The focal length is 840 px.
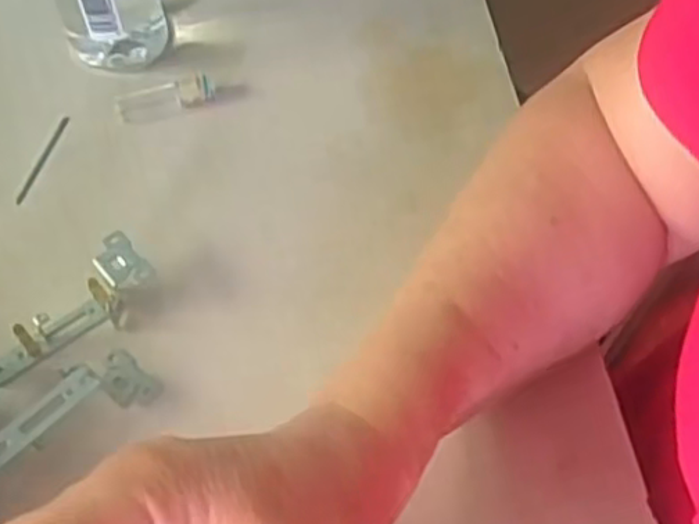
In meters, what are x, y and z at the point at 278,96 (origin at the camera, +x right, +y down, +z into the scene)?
(-0.040, -0.091, 0.485)

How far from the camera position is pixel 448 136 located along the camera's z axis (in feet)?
1.567

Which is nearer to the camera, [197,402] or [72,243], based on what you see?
[197,402]

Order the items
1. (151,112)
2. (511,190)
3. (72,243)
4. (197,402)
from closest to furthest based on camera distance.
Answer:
(511,190) < (197,402) < (72,243) < (151,112)

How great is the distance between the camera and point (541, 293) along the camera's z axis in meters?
0.328

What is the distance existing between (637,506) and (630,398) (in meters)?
0.094

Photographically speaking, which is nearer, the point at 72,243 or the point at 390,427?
the point at 390,427

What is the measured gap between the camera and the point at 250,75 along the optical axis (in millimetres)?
497

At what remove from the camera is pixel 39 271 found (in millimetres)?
418

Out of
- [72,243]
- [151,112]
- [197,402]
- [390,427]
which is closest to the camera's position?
[390,427]

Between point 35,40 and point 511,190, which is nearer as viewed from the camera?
point 511,190

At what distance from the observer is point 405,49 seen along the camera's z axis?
0.509 m

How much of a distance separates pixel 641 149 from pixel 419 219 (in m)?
0.128

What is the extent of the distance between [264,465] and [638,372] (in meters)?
0.264

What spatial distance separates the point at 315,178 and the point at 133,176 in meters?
0.096

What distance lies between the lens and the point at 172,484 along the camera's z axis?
0.742ft

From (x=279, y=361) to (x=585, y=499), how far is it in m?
0.153

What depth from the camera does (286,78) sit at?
49.3cm

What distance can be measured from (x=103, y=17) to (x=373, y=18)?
0.157 meters

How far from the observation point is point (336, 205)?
1.452ft

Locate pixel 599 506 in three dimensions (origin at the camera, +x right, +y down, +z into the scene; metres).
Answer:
(0.106, 0.104, 0.343)

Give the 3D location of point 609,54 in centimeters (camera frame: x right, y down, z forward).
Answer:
(11.5, -9.0, 37.9)

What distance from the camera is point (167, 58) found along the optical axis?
505 millimetres
